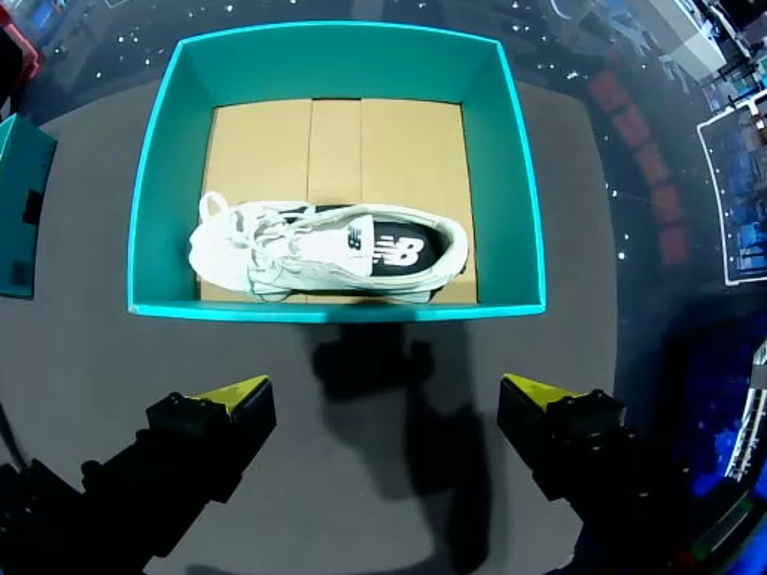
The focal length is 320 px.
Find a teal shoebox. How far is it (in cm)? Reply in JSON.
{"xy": [295, 60], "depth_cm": 30.1}
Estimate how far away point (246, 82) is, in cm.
32.4
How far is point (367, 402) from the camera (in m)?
0.360
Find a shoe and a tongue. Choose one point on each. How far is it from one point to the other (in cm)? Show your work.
Shoe: at (262, 249), depth: about 26.7 cm
Tongue: at (344, 246), depth: about 27.0 cm
Difference in the image plane: about 7.4 cm
Depth difference = 27.0 - 26.7 = 0.3 cm
Straight-line distance = sqrt(difference in the image plane^2 + depth difference^2) = sqrt(7.4^2 + 0.3^2) = 7.4 cm
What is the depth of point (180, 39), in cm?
36.7
